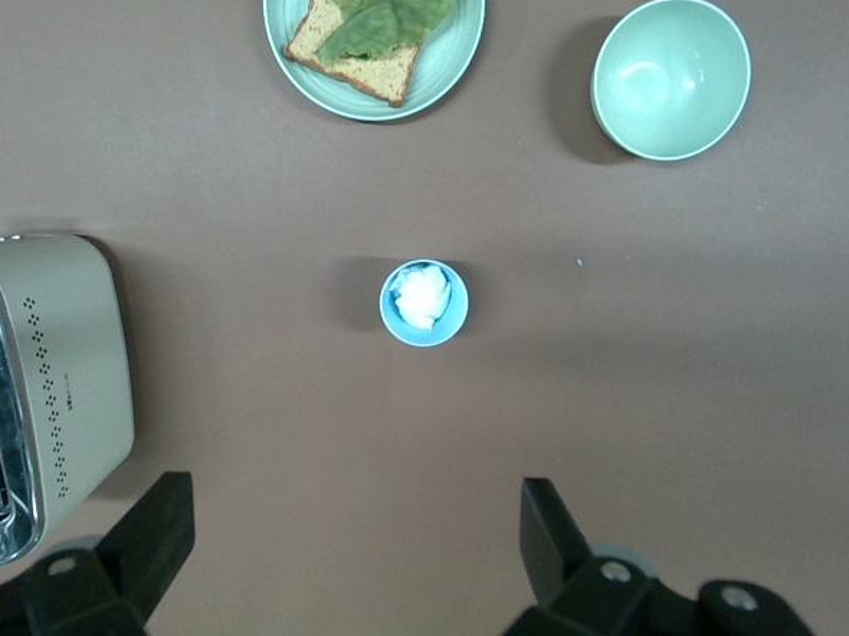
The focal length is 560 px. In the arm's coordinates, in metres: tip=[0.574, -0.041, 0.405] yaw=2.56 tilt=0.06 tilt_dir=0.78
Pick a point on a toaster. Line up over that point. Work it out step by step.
Toaster: pixel (29, 370)
Spot straight below the gripper: (386, 309)
Gap right in the picture ≈ -0.270 m
Gap up in the picture ≈ -0.024 m
Picture right, in the arm's axes = (cos(yaw), sin(yaw)) = (cos(2.56), sin(2.56)) = (-0.836, 0.549)
Picture up, in the arm's axes = (-sin(yaw), cos(yaw)) = (-0.549, -0.836)
Move = gap right · picture right + gap up · picture up = -0.270 · (-0.836, 0.549) + (-0.024) · (-0.549, -0.836) = (0.239, -0.128) m
Goal = tip + move = (0.574, -0.041) + (0.239, -0.128) = (0.813, -0.169) m
Distance to move = √(0.239² + (-0.128)²) = 0.271 m
Lined up already (within 0.02 m)? 0.271 ≥ 0.02, so no
